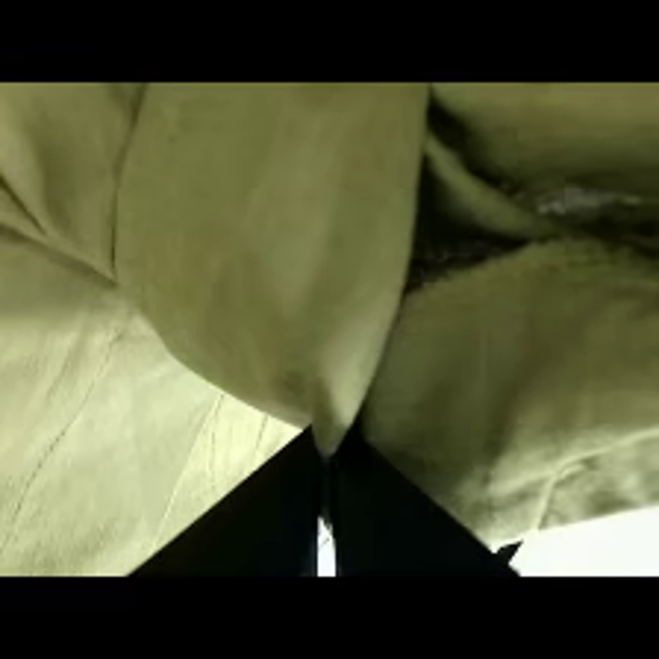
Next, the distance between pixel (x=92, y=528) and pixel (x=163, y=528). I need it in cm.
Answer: 2.6 centimeters
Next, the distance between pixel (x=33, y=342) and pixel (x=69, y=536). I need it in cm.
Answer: 5.8 centimeters
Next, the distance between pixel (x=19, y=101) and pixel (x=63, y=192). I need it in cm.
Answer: 1.8 centimeters
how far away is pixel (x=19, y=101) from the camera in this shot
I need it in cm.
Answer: 13.2 centimeters
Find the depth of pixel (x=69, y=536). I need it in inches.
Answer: 7.2 inches
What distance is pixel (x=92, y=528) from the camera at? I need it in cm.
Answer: 18.8 centimeters
